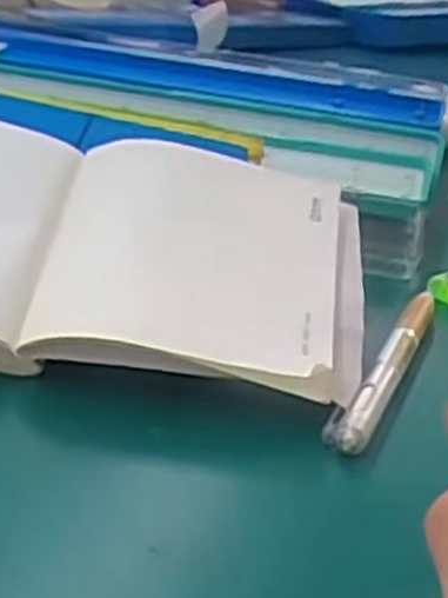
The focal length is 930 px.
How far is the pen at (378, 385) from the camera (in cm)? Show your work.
Opposite edges: (431, 293), (336, 450)
Physical size across the line of sight ≈ 7.1 cm
Size in the image = √((431 − 336)² + (450 − 293)²) = 184 px
Distance from the camera = focal length × physical size / size in the image = 930 × 7.1 / 184 = 35.9 cm
